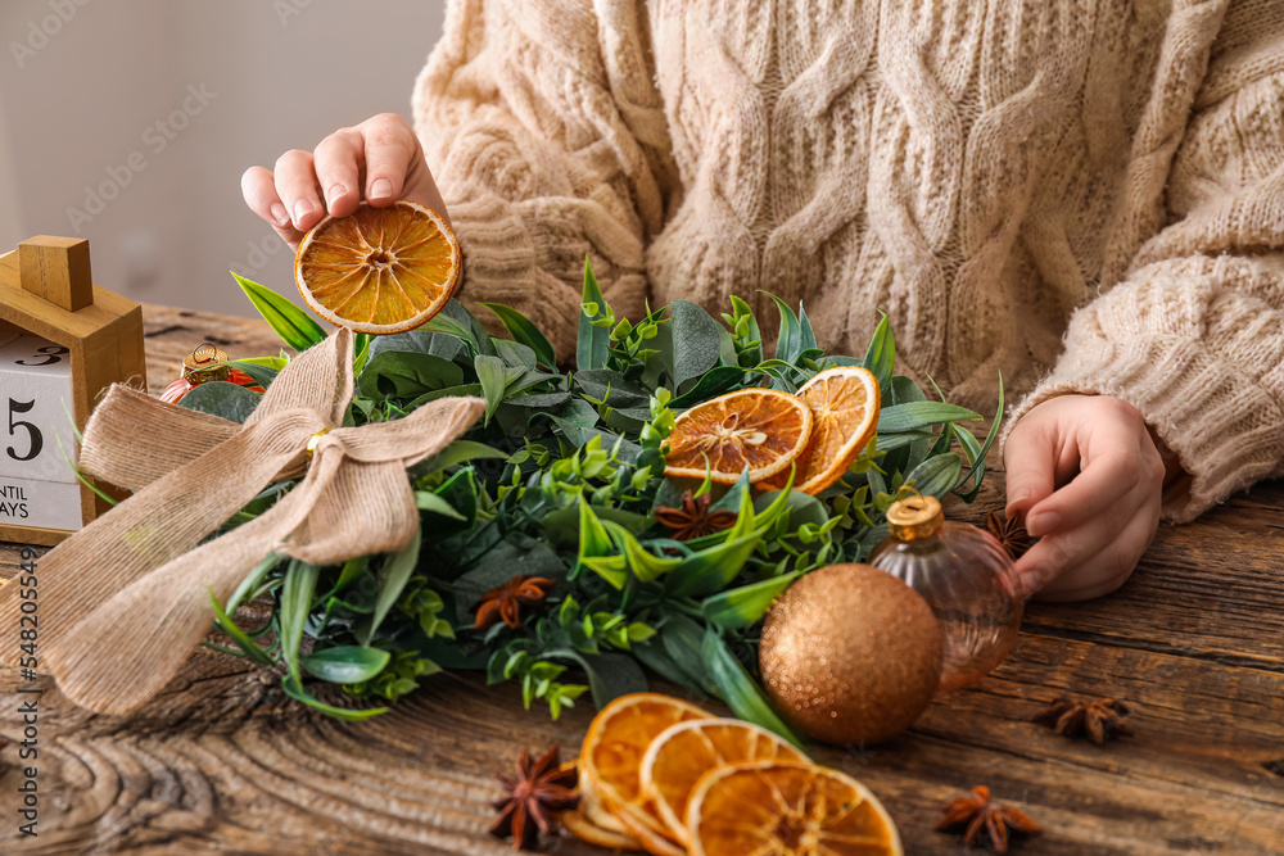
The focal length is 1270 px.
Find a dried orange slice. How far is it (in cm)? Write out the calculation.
Pixel: (379, 267)
Edges: (294, 280), (460, 257)
Size in the image = √((460 - 294)² + (280 - 257)²) = 168 px
Physical size ≈ 7.7 cm
Distance = focal length · physical size / size in the image = 1270 · 7.7 / 168 = 58.2 cm
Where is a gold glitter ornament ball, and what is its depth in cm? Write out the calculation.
Pixel: (850, 655)
Edges: (763, 635), (939, 674)
Size in the image = √((939 - 763)² + (674 - 635)²) = 180 px
Physical size ≈ 6.5 cm
Distance = focal length · physical size / size in the image = 1270 · 6.5 / 180 = 45.9 cm
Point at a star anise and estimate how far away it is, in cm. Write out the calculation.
Pixel: (1086, 718)
Edges: (1036, 716), (1126, 723)
Size in the image = √((1126 - 1036)² + (723 - 716)²) = 90 px
Physical size ≈ 3.4 cm
Distance = focal length · physical size / size in the image = 1270 · 3.4 / 90 = 48.0 cm
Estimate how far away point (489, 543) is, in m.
0.491
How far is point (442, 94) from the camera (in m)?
0.854
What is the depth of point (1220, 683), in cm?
52.1
